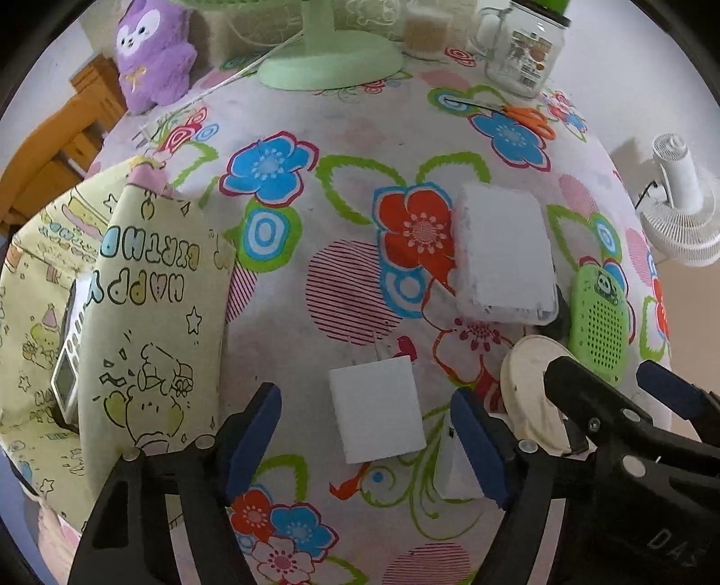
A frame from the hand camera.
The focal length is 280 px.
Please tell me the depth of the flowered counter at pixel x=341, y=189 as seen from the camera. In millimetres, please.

Approx. 173 mm

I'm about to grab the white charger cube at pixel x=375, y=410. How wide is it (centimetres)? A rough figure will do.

Approx. 4 cm

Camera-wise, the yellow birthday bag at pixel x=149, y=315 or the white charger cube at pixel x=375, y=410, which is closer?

The yellow birthday bag

